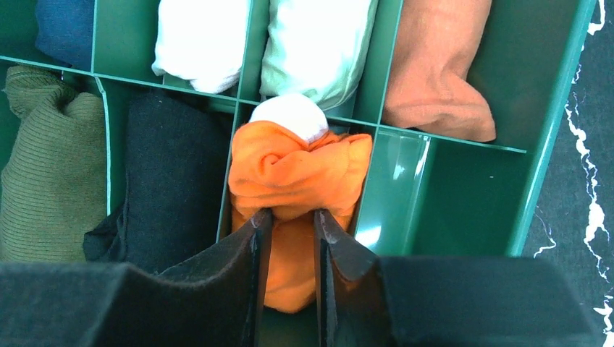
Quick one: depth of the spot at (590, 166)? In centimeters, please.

20.8 cm

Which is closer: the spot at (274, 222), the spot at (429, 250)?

The spot at (274, 222)

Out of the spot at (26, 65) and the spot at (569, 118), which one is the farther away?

The spot at (569, 118)

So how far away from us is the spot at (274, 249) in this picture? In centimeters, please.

14.6 cm

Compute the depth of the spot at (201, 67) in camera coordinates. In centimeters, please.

14.0 cm

